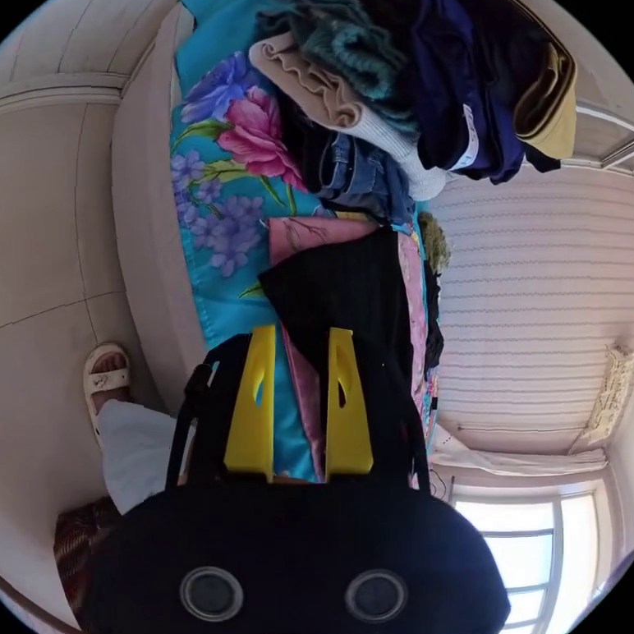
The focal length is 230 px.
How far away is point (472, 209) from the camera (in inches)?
73.31

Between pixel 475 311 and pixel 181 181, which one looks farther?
pixel 475 311

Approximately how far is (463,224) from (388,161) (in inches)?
90.52

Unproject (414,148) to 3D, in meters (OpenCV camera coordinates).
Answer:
(0.100, -0.170, 0.188)

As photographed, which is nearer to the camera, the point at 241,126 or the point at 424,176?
the point at 241,126

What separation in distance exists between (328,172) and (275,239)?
94 millimetres

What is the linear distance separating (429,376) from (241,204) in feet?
5.242

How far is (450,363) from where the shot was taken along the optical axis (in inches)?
92.91

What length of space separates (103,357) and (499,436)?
3592mm

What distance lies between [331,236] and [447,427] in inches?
123.61

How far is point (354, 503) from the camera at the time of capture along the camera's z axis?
0.149 ft

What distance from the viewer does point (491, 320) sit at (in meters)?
2.016

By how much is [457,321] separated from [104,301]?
107.72 inches

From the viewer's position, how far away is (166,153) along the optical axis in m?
0.191

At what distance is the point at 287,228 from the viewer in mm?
220

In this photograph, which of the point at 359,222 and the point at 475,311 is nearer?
the point at 359,222

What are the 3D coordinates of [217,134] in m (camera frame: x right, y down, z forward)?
(-0.106, -0.202, 0.193)

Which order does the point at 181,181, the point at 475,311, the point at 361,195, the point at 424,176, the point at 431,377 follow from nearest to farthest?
the point at 181,181, the point at 424,176, the point at 361,195, the point at 431,377, the point at 475,311

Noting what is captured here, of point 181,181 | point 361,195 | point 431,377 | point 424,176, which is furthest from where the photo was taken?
point 431,377

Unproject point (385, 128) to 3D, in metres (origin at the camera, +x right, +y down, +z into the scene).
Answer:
(0.063, -0.167, 0.162)

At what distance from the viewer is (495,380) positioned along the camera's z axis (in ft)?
6.856

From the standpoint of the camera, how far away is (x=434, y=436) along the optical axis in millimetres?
2354

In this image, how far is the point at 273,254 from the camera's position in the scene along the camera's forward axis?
0.220 m
